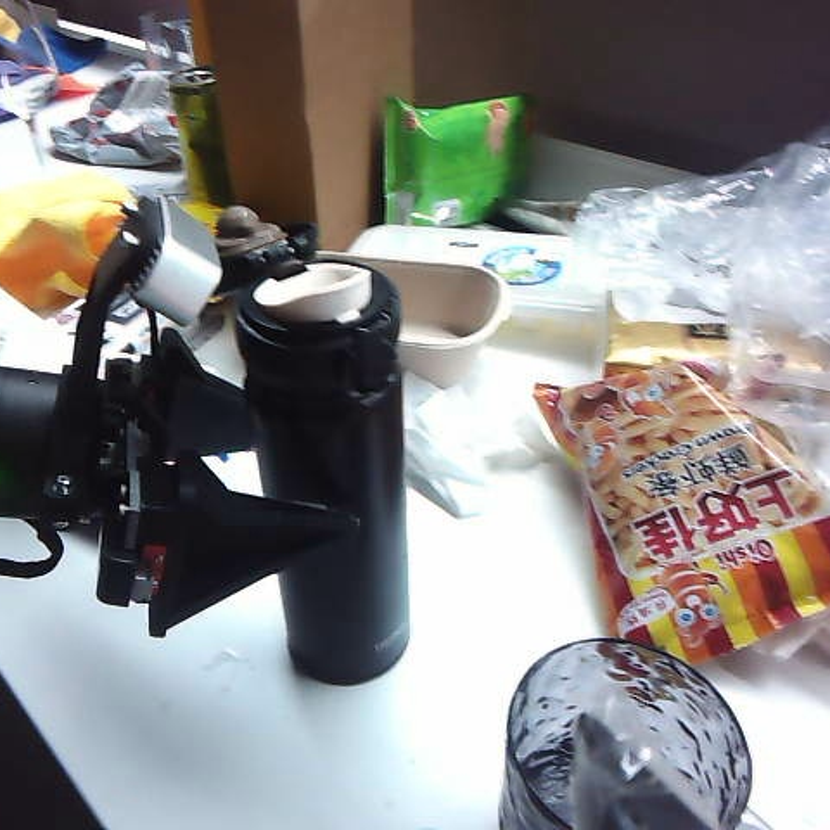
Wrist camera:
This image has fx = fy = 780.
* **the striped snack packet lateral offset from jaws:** 18.6 centimeters to the right
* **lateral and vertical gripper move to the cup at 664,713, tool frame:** 12.7 centimeters to the right, 16.9 centimeters down
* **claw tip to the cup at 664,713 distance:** 25.0 centimeters
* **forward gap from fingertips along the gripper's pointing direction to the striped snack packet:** 23.1 centimeters
